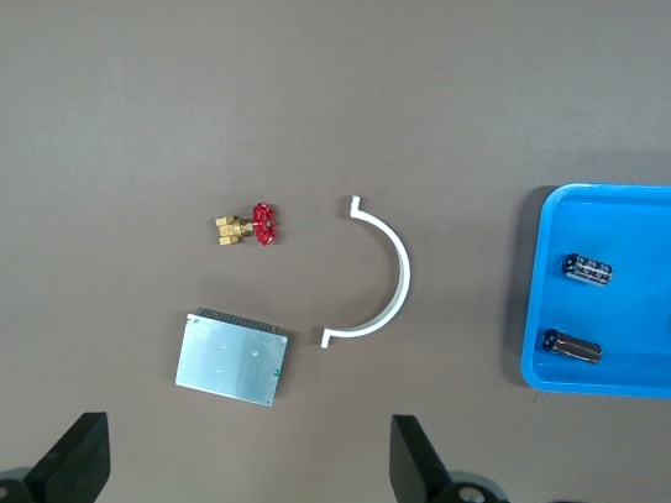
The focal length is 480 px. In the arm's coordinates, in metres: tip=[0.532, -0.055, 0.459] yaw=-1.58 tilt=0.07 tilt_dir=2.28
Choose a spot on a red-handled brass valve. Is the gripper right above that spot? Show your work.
Red-handled brass valve: pixel (232, 226)
Where the gripper would land: (290, 260)
Gap right in the image ≈ -0.070 m
Gap up in the image ≈ 0.045 m
Image right, in the arm's axes = (cos(yaw), sin(yaw)) = (cos(-1.58), sin(-1.58)) = (-0.009, -1.000)
Image up, in the arm's axes = (-sin(yaw), cos(yaw)) = (1.000, -0.009)
Move = gap right · image right + gap up · image up = -0.070 · (-0.009, -1.000) + 0.045 · (1.000, -0.009) = (0.046, 0.070) m
New position = tip + move = (0.532, -0.055) + (0.046, 0.070) = (0.578, 0.015) m
Length of the move = √(0.046² + 0.070²) = 0.084 m
Lined up (within 0.02 m)? 0.084 ≥ 0.02, so no
